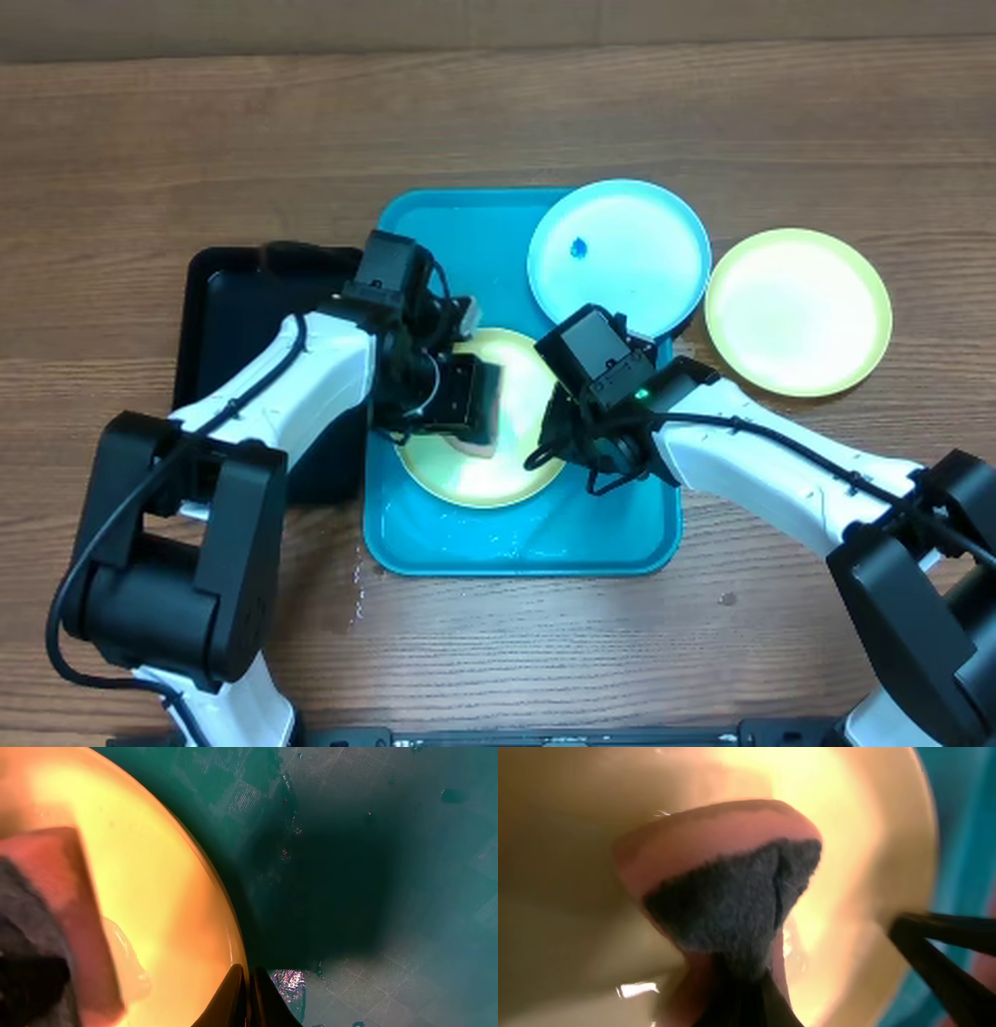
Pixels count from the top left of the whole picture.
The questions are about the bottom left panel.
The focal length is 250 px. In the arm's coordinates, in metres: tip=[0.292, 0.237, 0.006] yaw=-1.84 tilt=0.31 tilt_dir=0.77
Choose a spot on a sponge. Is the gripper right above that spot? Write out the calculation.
Sponge: pixel (46, 918)
Where the gripper would land: (252, 964)
Offset right in the image ≈ -0.097 m
Offset up in the image ≈ 0.013 m
Image right, in the arm's axes = (cos(yaw), sin(yaw)) = (cos(-1.84), sin(-1.84)) = (-0.266, -0.964)
Image up, in the arm's axes = (-sin(yaw), cos(yaw)) = (0.964, -0.266)
Move = offset right * image right + offset up * image up = -0.097 * (-0.266, -0.964) + 0.013 * (0.964, -0.266) = (0.038, 0.090) m
Target = tip + move = (0.292, 0.237) + (0.038, 0.090) = (0.330, 0.327) m
Distance to move = sqrt(0.038^2 + 0.090^2) = 0.098 m
Lined up (within 0.02 m)? 0.098 >= 0.02, so no
